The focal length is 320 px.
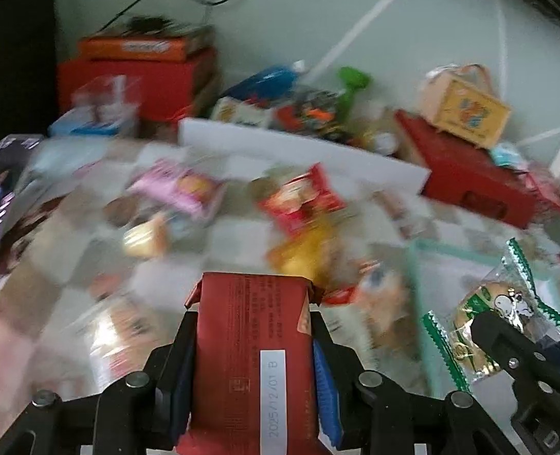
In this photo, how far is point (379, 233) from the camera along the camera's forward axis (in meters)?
0.39

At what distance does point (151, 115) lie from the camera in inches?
21.14

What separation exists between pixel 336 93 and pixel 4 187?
66.7 cm

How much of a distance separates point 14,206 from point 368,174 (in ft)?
1.66

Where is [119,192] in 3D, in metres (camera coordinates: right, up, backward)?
(-0.191, 0.044, -0.343)

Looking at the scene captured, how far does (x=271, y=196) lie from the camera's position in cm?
38.5

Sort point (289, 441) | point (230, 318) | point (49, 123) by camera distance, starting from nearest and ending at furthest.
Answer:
point (289, 441) < point (230, 318) < point (49, 123)

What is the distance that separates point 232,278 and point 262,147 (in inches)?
14.75

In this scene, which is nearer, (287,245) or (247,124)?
(287,245)

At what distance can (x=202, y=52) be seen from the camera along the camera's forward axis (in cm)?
57.0

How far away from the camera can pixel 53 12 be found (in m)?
0.40

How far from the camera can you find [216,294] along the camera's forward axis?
0.352ft

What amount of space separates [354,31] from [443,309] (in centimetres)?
60.0

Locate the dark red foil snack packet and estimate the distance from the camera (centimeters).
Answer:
(256, 368), 9.2 centimeters

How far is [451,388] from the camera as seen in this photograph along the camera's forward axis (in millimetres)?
242

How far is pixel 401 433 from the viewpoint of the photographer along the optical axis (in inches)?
2.23

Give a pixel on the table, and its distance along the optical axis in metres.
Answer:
[9,297], 0.183 metres

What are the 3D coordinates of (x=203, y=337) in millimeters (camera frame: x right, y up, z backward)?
(-24, -36, -97)

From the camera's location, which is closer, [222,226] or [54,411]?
[54,411]
